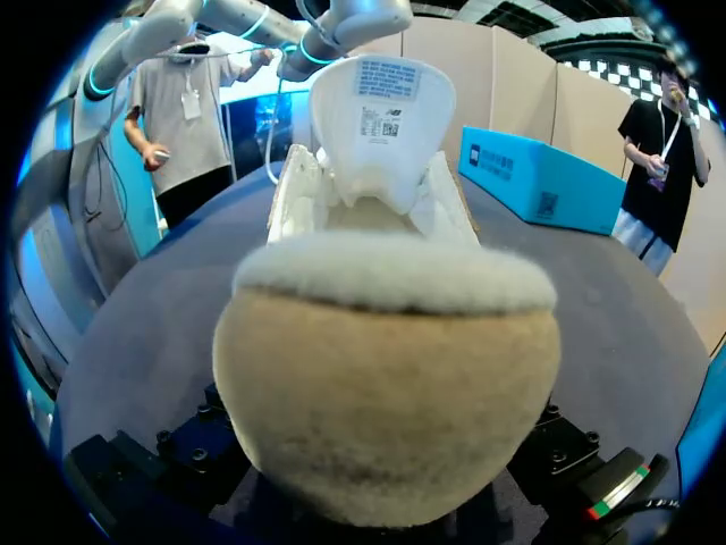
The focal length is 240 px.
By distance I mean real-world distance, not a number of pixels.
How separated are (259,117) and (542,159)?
2126 millimetres

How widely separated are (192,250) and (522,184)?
0.53 metres

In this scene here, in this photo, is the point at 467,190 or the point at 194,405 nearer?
the point at 194,405

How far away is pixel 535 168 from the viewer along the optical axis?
11.57 inches

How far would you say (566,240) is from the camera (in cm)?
30.6

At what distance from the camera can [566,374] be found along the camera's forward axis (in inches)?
4.94

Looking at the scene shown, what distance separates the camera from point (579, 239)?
31.7 cm

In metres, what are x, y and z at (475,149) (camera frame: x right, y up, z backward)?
(0.237, 0.320, -0.492)

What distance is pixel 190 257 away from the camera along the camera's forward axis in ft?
0.79

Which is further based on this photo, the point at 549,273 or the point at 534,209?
the point at 534,209

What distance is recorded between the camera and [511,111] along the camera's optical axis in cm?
128.9

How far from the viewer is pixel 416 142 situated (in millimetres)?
116

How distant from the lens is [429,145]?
4.57 inches

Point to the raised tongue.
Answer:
[381, 115]

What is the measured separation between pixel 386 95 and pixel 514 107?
1.99m

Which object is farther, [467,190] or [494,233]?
[467,190]

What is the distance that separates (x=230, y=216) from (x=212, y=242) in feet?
0.31

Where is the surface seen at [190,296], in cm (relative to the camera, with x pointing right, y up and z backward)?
(-18.9, -1.8, -18.3)
